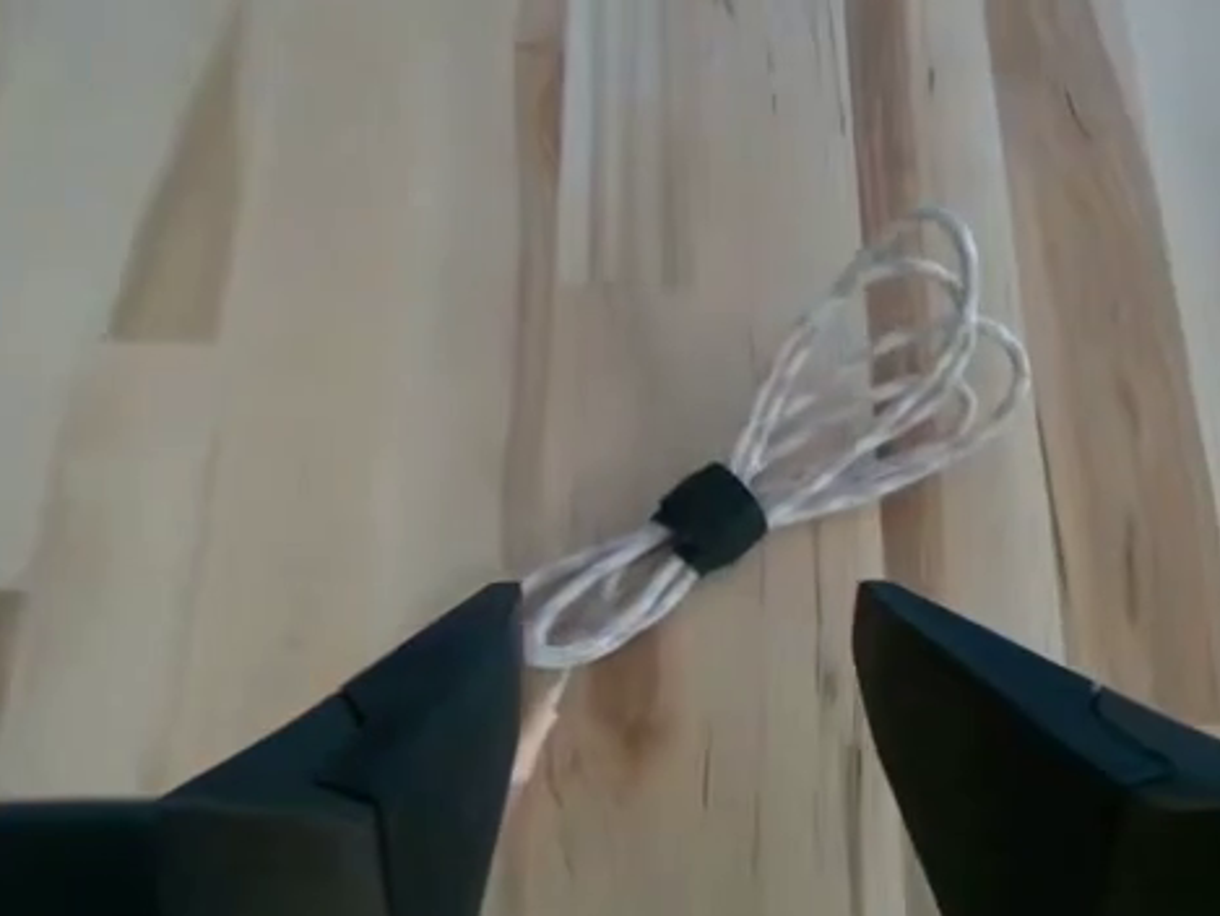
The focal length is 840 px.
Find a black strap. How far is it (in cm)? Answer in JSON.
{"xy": [714, 519], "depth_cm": 20.2}
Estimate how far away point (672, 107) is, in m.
0.256
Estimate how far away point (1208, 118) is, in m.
0.253
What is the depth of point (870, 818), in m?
0.200
